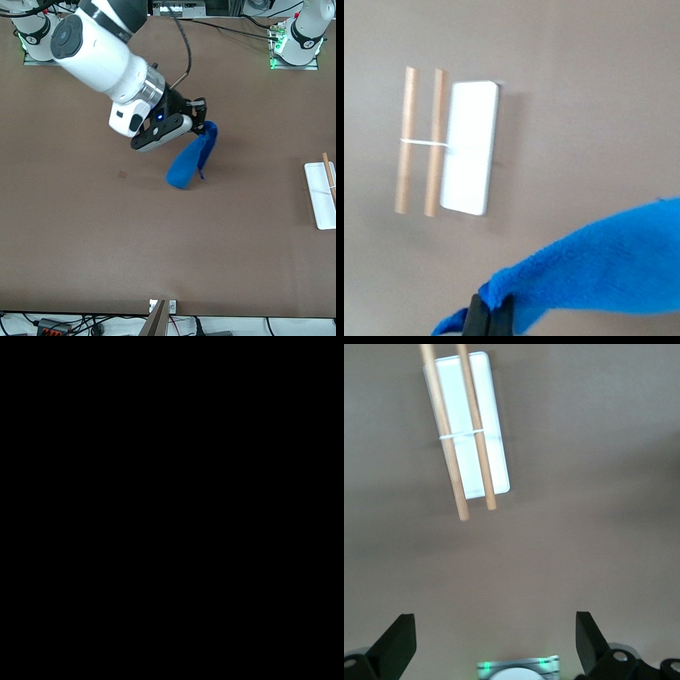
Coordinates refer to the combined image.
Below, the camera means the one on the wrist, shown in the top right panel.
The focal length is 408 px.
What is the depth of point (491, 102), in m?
0.73
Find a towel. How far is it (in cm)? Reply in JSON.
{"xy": [655, 254], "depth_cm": 18.0}
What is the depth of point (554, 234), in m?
0.64
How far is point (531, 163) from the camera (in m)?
0.68
